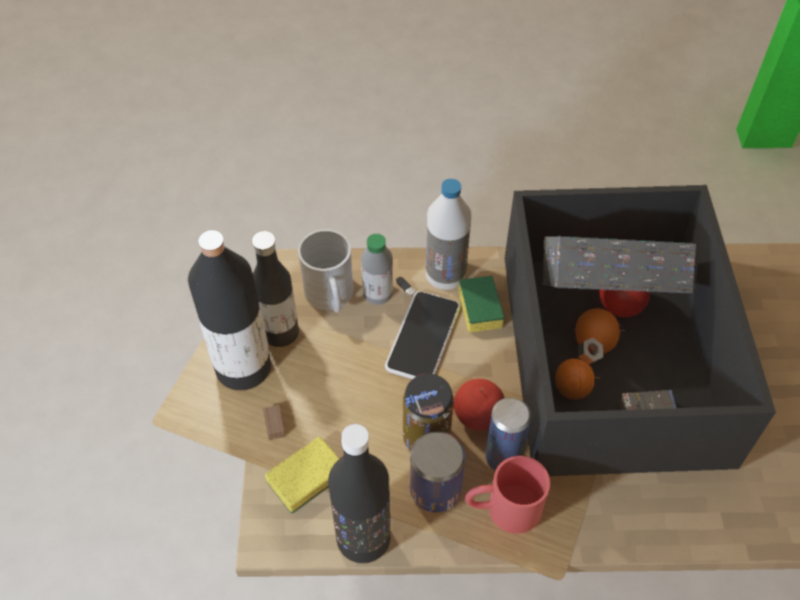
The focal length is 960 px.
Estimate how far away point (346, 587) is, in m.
2.016
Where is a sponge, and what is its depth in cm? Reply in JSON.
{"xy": [481, 304], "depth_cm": 152.5}
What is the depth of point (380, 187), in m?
2.671
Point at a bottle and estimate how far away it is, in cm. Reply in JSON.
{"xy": [274, 293], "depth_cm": 140.0}
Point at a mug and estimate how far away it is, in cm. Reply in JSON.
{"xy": [517, 488], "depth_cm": 136.9}
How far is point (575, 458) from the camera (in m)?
1.340
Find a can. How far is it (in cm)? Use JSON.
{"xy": [507, 431], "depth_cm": 128.1}
